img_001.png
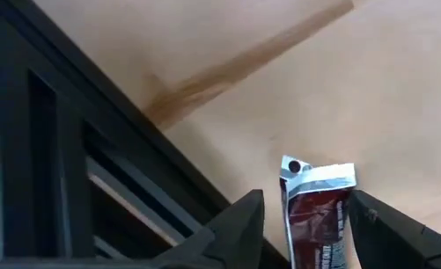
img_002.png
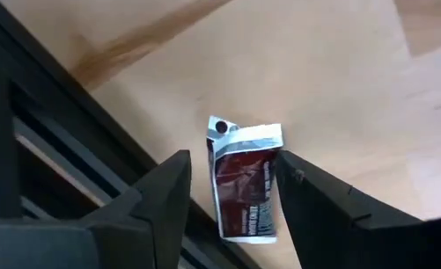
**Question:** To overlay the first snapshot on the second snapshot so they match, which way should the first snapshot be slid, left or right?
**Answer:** left

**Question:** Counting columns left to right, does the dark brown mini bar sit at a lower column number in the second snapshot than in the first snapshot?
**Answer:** yes

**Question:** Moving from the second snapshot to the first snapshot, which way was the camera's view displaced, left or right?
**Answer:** left

